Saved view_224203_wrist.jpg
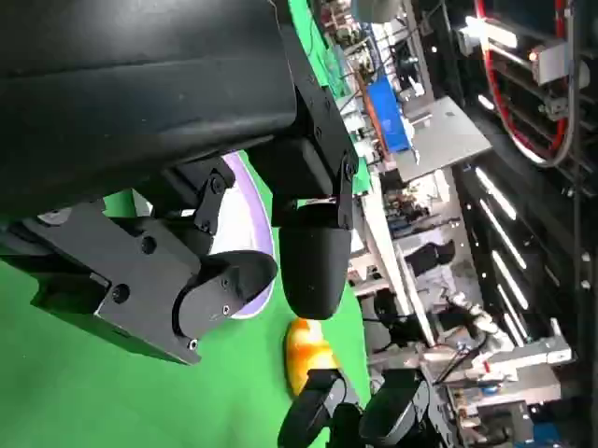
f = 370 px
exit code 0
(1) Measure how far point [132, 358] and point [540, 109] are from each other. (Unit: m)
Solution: 6.02 m
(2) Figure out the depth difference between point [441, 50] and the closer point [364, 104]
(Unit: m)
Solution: 4.66 m
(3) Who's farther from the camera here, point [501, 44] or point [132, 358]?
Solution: point [501, 44]
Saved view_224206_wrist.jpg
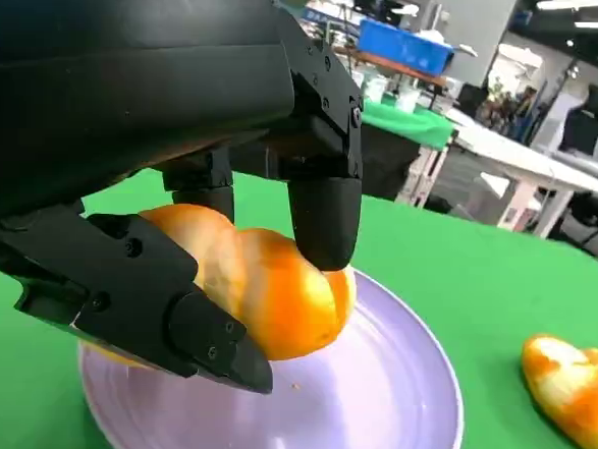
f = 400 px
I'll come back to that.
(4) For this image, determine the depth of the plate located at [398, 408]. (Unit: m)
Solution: 0.21 m
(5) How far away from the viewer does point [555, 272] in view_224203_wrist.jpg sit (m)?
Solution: 5.06 m
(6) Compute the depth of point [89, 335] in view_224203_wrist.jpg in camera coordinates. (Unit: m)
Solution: 0.19 m
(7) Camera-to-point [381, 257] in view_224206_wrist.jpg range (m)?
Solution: 0.39 m
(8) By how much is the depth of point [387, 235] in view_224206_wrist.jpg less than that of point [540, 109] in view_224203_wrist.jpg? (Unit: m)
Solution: 4.50 m
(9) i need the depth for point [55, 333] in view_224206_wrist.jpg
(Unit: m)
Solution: 0.20 m
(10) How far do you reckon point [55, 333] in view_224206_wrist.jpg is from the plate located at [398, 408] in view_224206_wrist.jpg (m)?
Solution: 0.18 m
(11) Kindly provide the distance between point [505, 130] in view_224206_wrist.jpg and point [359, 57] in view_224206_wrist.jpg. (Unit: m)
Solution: 4.68 m
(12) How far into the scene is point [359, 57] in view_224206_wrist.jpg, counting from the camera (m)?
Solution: 1.06 m
